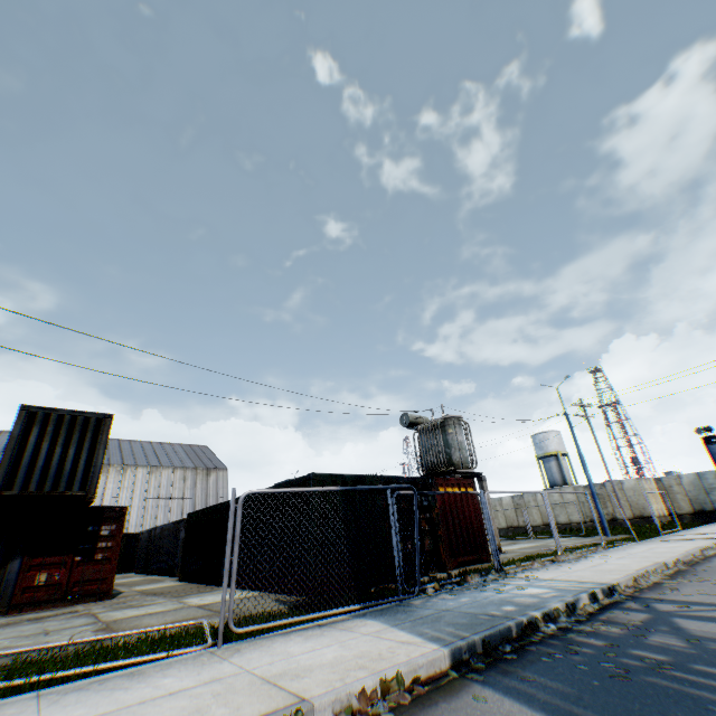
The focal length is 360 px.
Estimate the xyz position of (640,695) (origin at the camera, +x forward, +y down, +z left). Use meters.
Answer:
(3.29, 3.10, -2.60)

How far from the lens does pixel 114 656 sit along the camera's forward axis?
549cm

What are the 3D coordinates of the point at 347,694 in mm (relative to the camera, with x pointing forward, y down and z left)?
(3443, 3234, 102)

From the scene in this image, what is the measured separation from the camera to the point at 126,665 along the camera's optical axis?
16.7ft

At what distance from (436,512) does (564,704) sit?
9783 millimetres

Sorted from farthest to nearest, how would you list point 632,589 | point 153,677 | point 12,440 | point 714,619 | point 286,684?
1. point 12,440
2. point 632,589
3. point 714,619
4. point 153,677
5. point 286,684

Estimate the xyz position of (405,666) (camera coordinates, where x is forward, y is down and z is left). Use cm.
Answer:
(393, 338, -52)

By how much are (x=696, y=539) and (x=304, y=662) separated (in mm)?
18769

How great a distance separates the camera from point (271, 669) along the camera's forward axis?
4172 mm

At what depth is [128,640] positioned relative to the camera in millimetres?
6324

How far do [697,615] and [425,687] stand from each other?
478 centimetres

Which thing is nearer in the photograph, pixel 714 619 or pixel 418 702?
pixel 418 702

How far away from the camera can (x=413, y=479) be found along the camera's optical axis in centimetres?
1266

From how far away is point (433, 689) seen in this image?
3.78 m

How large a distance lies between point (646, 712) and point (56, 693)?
5.96m

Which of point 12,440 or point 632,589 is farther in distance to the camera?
point 12,440

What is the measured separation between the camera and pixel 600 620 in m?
5.70

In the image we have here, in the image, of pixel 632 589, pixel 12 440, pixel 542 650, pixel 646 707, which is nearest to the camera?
pixel 646 707

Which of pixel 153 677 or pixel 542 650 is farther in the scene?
pixel 542 650

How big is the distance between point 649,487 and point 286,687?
3599 cm

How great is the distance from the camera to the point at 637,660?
405 cm

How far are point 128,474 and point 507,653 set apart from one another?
51.0 m

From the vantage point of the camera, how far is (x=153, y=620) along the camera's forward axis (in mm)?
7848
